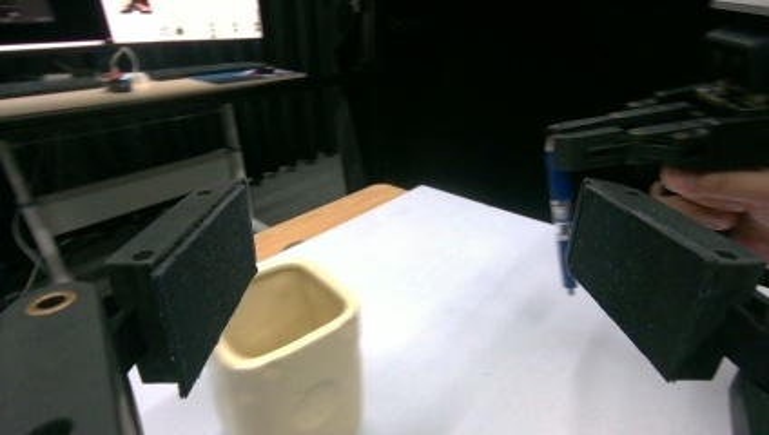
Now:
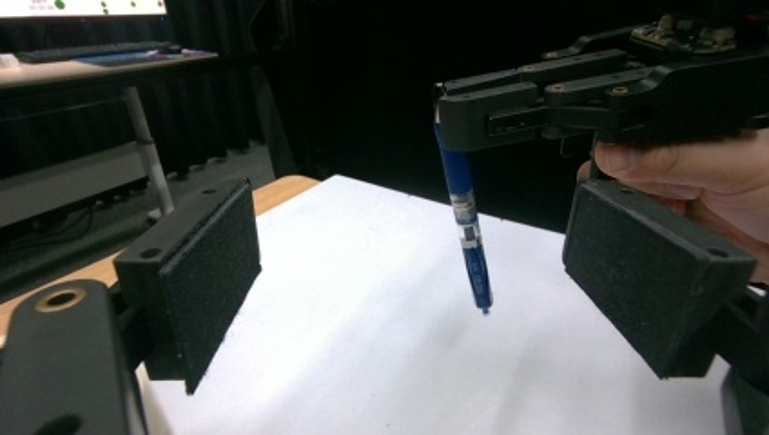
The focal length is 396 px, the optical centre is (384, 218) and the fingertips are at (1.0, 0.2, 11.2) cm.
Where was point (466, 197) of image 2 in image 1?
[565, 202]
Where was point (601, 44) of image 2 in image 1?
[672, 97]
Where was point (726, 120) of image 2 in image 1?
[763, 156]
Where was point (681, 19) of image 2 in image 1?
[731, 83]
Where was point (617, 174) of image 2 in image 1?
[679, 191]
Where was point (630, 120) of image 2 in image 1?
[688, 154]
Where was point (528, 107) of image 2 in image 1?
[615, 144]
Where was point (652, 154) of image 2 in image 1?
[705, 178]
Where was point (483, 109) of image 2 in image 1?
[583, 144]
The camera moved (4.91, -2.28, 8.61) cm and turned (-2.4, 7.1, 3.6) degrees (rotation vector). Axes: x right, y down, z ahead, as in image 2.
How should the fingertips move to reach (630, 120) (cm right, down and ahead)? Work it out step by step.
Match in image 1: (688, 154)
Lens distortion: small, but the parallax is too slight for a reliable depth
Depth by eye ~ 15.0 cm
Right of the camera = (x - centre x) * depth / focal length = (630 - 384) * 15.0 / 396 = 9.3 cm
Down from the camera = (y - centre y) * depth / focal length = (120 - 218) * 15.0 / 396 = -3.7 cm
From the fingertips = (right, down, depth) - fingertips = (9.3, -3.7, 15.0) - (1.0, 0.2, 11.2) = (8.3, -3.9, 3.8) cm
Between the fingers? no
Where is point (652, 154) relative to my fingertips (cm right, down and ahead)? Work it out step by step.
Match in image 1: (705, 178)
Lens distortion: small, but the parallax is too slight for a reliable depth
Depth by eye ~ 16.0 cm
Right of the camera = (x - centre x) * depth / focal length = (652 - 384) * 16.0 / 396 = 10.8 cm
Down from the camera = (y - centre y) * depth / focal length = (154 - 218) * 16.0 / 396 = -2.6 cm
From the fingertips = (right, down, depth) - fingertips = (10.8, -2.6, 16.0) - (1.0, 0.2, 11.2) = (9.8, -2.8, 4.8) cm
Between the fingers? no
